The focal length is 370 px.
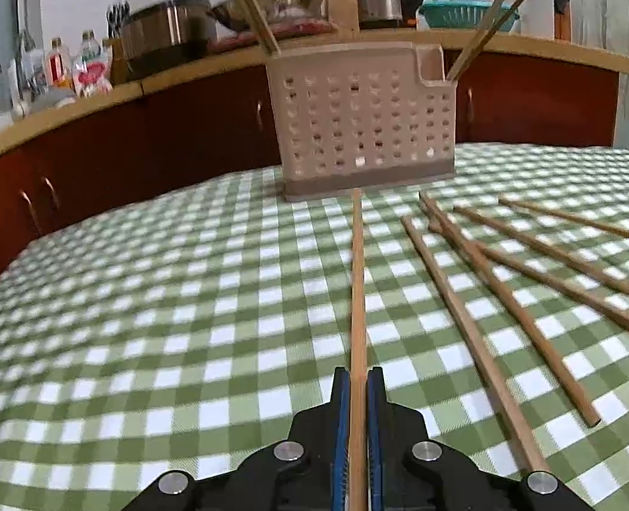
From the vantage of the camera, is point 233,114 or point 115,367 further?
point 233,114

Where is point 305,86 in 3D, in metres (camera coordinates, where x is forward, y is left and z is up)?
(0.304, 0.011, 0.150)

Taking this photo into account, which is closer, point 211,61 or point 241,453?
point 241,453

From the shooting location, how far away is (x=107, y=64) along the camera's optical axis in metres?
0.92

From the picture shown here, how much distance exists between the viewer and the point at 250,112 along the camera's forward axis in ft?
2.53

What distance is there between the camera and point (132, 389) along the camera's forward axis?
0.17 m

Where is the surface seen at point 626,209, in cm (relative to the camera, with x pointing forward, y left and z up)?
(27.2, -31.0, 5.5)

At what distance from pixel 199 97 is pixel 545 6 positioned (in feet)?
3.08

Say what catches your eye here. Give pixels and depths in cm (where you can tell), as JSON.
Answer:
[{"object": "perforated white utensil basket", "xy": [365, 123], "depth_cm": 32.6}, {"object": "wooden chopstick", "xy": [357, 285]}]

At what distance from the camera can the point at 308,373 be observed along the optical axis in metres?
0.17

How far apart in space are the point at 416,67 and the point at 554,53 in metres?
0.46

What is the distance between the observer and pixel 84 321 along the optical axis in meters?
0.24

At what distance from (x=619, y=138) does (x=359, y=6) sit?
1.26 m

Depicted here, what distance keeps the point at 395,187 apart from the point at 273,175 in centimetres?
16.7

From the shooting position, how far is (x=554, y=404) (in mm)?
124

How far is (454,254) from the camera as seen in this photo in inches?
9.44

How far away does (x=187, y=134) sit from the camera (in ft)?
2.73

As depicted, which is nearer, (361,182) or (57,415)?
(57,415)
